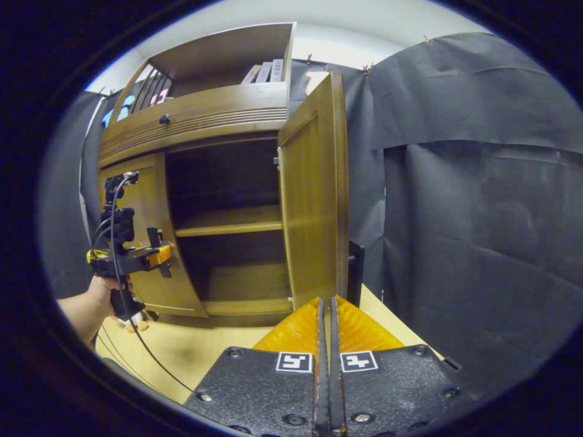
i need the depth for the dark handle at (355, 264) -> The depth of the dark handle at (355, 264) is 46.7cm.
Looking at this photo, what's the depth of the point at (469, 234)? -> The point at (469, 234) has a depth from the camera of 43.8cm.
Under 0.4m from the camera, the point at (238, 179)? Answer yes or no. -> no
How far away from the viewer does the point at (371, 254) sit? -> The camera is separated from the point at (371, 254) by 109.3cm.
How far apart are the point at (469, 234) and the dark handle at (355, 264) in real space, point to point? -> distance from the point at (469, 234) to the dark handle at (355, 264) is roughly 41.9cm
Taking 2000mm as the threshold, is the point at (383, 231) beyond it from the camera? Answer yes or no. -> no
